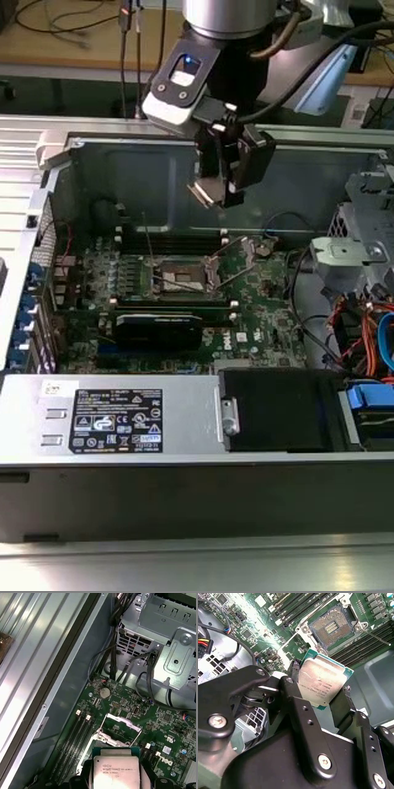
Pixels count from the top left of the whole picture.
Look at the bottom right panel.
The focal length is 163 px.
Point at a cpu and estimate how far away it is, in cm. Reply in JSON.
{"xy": [322, 681], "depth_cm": 14.7}
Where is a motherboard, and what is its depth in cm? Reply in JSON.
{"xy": [246, 617], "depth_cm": 25.6}
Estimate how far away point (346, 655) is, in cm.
28.9
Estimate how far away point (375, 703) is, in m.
0.222
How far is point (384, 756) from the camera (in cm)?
10.5
